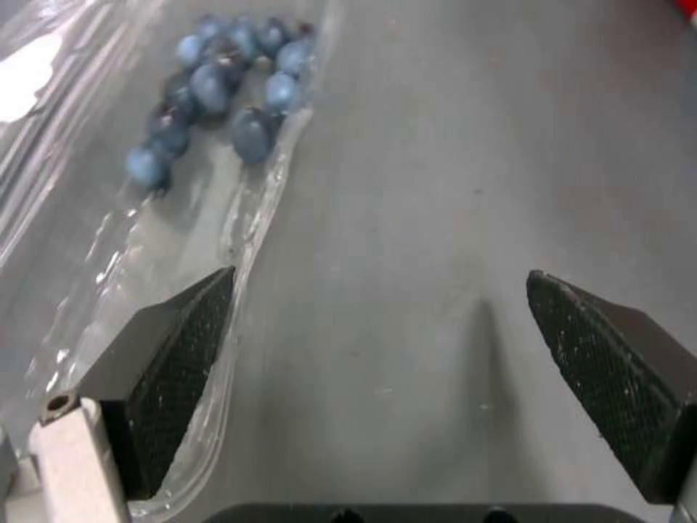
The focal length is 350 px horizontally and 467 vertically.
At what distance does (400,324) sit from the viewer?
0.460ft

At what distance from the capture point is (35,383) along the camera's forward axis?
142 mm

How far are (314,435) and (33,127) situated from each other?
21.6 cm

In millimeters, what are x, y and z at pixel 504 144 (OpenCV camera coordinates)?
(76, -45, 175)

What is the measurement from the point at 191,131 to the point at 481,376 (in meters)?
0.168

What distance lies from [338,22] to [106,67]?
0.151 metres

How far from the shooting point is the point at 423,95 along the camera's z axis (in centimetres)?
19.3

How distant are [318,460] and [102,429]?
7.2 cm

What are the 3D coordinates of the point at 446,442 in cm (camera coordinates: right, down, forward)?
(3.3, 4.6, 12.2)

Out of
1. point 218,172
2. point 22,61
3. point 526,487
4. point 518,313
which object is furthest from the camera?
point 22,61

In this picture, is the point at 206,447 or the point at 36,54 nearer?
the point at 206,447

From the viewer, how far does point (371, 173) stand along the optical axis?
0.566 ft

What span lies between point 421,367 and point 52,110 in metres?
0.239

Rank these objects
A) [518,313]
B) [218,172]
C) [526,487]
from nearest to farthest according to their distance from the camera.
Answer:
[526,487]
[518,313]
[218,172]

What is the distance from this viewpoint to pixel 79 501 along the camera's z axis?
56 mm

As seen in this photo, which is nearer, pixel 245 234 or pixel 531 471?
pixel 531 471

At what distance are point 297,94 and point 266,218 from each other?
62mm

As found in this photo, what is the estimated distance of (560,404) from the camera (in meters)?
0.124

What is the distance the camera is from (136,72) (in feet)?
0.722

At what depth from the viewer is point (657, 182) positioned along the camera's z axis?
0.160 meters

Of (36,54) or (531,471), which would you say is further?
(36,54)

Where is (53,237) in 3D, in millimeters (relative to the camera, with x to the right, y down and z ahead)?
(-145, -10, 170)

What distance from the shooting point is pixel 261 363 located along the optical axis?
137 millimetres
